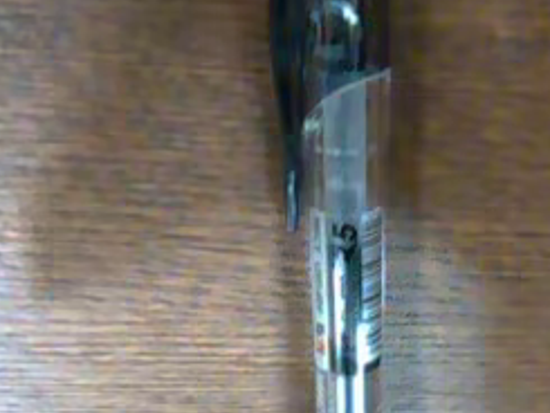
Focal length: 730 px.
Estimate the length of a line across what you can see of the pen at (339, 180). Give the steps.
Real size ≈ 1.4 cm
Endpoints: (286, 181), (385, 180)
Apparent size = sqrt((385 - 286)^2 + (181 - 180)^2) = 99 px
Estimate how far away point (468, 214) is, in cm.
11.0
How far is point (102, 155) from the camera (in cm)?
10.6
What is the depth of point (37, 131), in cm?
10.5
